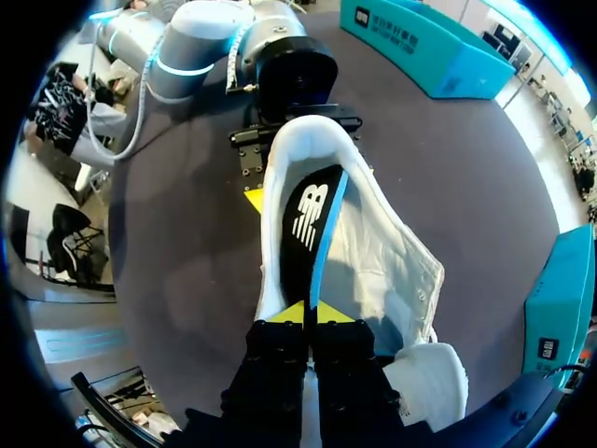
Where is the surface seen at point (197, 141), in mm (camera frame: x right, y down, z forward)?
(-172, -133, 238)

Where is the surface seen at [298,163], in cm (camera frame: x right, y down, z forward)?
(-0.9, -4.2, 12.0)

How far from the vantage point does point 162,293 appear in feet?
0.63

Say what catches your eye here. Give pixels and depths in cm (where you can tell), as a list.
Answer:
- shoe (382,271)
- black insole (308,219): 11.7 cm

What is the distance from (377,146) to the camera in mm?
225

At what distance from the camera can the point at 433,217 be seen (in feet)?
0.67

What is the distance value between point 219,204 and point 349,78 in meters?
0.29

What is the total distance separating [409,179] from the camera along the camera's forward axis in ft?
0.70

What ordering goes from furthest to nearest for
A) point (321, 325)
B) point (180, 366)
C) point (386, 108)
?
1. point (386, 108)
2. point (180, 366)
3. point (321, 325)

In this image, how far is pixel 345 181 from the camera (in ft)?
0.38

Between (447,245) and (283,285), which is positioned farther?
(447,245)

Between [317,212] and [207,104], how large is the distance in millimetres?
312

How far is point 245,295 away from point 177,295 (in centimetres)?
9.7

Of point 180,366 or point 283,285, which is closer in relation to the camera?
point 283,285

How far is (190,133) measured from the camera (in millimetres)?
242

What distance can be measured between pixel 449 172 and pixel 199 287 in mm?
354

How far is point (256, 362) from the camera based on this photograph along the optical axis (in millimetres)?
62

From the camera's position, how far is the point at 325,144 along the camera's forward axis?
10.9cm
